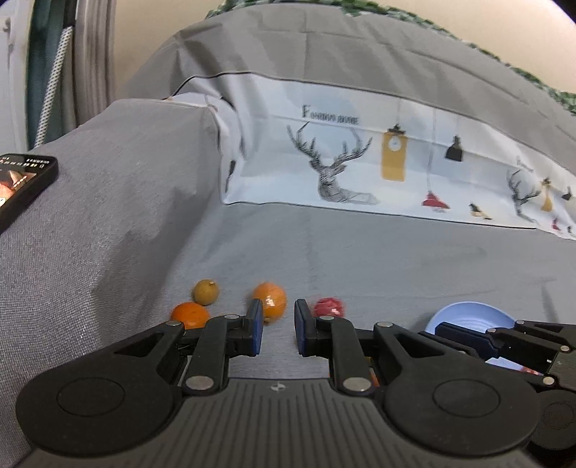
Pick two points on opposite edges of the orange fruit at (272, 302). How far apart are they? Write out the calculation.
Real size ≈ 3.9 cm
Endpoints: (263, 283), (279, 317)
Size in the image = sqrt((279 - 263)^2 + (317 - 283)^2) = 38 px
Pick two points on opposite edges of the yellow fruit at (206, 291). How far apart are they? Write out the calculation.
Real size ≈ 2.7 cm
Endpoints: (195, 286), (217, 297)
Size in the image = sqrt((217 - 195)^2 + (297 - 286)^2) = 25 px
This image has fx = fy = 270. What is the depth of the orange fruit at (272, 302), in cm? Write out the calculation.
Distance = focal length * real size / size in the image = 270 * 3.9 / 38 = 27.7 cm
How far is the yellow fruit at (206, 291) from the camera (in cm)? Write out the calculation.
Distance = focal length * real size / size in the image = 270 * 2.7 / 25 = 29.2 cm
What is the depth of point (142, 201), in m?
0.185
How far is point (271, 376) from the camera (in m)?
0.219
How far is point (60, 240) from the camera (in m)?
0.118
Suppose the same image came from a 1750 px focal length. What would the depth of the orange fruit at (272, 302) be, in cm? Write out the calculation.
Distance = focal length * real size / size in the image = 1750 * 3.9 / 38 = 179.6 cm
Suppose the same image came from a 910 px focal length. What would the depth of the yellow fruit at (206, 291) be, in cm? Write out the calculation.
Distance = focal length * real size / size in the image = 910 * 2.7 / 25 = 98.3 cm
